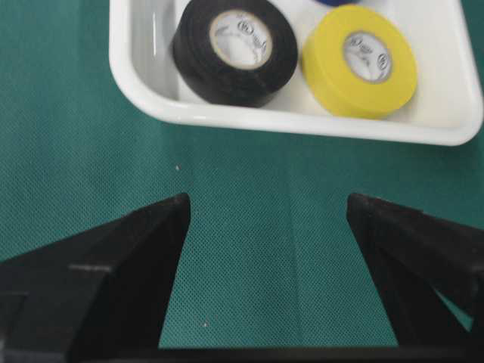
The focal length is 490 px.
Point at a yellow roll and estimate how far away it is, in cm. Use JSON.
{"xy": [325, 69], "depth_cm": 29.3}
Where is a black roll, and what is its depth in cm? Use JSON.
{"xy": [197, 56], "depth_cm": 26.5}
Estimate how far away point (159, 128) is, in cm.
26.8
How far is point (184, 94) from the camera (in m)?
0.278
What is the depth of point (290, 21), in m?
0.319
